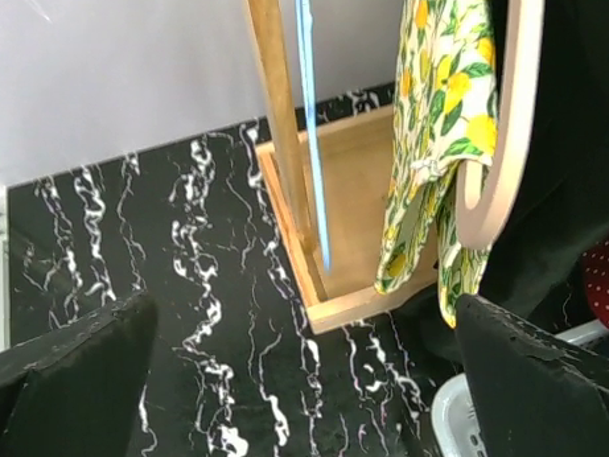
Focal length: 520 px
(1) If the image centre were the origin and the x-axis pointed left, would the lemon-print garment at (447,98)'s x value be positive or negative?
A. negative B. positive
Solution: A
(2) If you stood in front of the camera looking at it, would the lemon-print garment at (447,98) be on your right?
A. no B. yes
Solution: A
